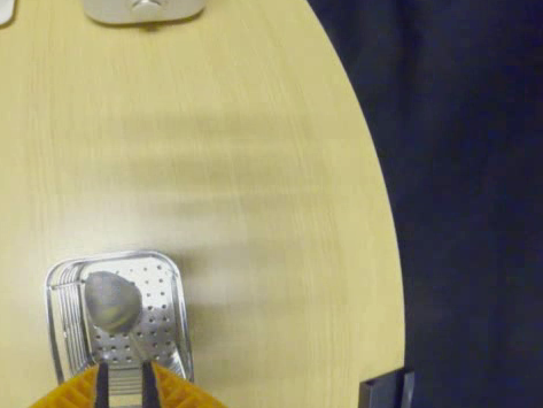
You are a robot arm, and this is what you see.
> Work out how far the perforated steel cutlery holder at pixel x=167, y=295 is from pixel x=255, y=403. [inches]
Roughly 5.6 in.
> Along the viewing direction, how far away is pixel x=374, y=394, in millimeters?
Roughly 309 mm.
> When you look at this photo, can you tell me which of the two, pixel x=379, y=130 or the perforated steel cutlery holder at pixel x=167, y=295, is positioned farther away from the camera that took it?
Pixel x=379, y=130.
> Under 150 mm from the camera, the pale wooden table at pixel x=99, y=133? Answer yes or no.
No.
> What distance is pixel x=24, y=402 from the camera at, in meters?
Roughly 0.220 m.
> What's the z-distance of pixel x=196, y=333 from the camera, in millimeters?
Roughly 279 mm.
